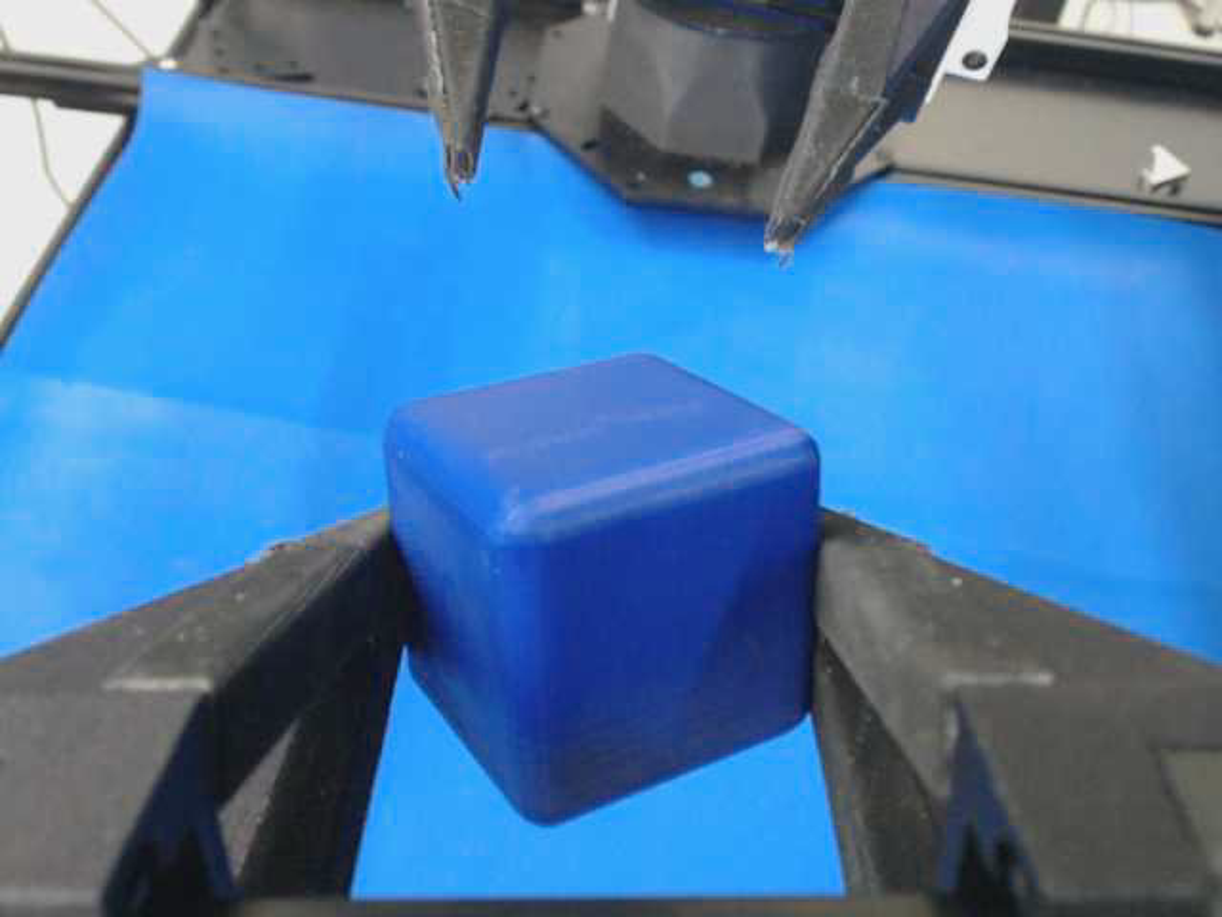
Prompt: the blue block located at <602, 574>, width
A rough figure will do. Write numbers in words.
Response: Two inches.

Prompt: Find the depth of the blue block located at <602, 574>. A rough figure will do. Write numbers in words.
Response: Five inches.

